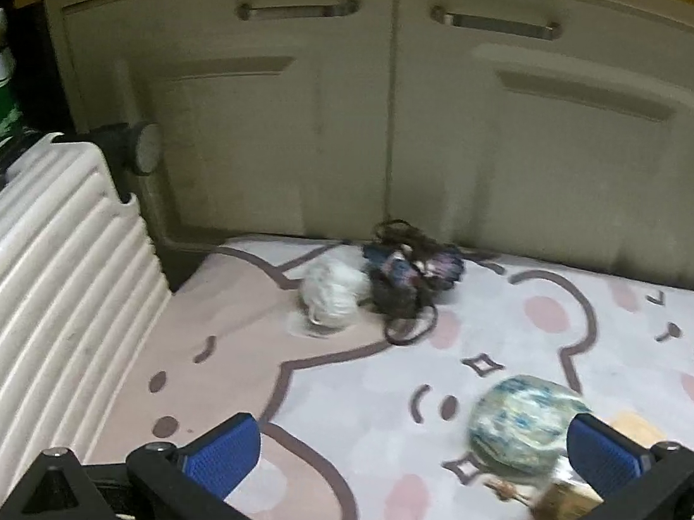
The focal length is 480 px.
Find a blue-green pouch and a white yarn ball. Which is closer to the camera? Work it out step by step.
Blue-green pouch: at (519, 426), depth ≈ 33.5 cm
White yarn ball: at (334, 293), depth ≈ 40.9 cm
Compare the depths: 33.5 < 40.9
Closer: blue-green pouch
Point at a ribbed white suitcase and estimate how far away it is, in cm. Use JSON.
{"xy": [16, 302], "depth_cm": 23.7}
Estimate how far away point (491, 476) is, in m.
0.336
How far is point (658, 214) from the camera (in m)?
0.448
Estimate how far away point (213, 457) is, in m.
0.109
